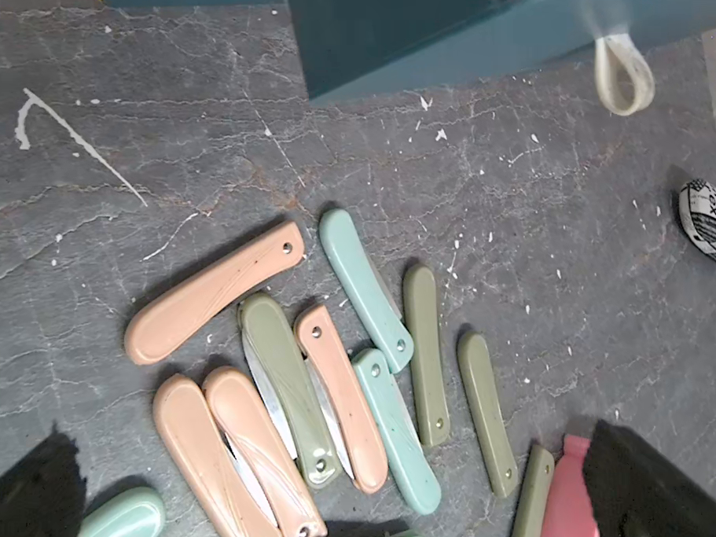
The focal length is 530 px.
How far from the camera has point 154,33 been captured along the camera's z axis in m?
0.248

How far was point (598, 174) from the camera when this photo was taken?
0.489 m

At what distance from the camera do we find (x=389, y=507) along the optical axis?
33.1cm

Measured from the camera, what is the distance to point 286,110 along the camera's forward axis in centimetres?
29.3

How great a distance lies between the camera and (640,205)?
53.1 centimetres

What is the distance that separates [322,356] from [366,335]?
0.124ft

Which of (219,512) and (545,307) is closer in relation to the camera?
(219,512)

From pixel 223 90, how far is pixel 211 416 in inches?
5.99

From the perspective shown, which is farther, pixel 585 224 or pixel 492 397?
pixel 585 224

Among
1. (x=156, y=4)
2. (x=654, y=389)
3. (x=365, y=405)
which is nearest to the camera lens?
(x=156, y=4)

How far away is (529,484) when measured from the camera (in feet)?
1.310

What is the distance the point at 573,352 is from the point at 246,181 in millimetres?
304

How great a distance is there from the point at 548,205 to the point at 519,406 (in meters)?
0.150

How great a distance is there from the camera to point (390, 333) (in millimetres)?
325

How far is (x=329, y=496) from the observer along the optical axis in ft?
1.009

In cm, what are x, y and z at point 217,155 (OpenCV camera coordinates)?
(-7.4, -5.7, 26.8)

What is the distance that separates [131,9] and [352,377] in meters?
0.215

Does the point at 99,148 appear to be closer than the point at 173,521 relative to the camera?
Yes

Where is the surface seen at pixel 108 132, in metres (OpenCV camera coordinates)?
(-0.117, -0.060, 0.236)

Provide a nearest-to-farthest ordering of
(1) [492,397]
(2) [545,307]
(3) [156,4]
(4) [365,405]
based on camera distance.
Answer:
(3) [156,4]
(4) [365,405]
(1) [492,397]
(2) [545,307]

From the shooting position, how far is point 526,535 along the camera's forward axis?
0.390 meters

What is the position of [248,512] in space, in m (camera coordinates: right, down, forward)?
(-0.052, 0.104, 0.270)

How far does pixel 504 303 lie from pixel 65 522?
1.126 feet
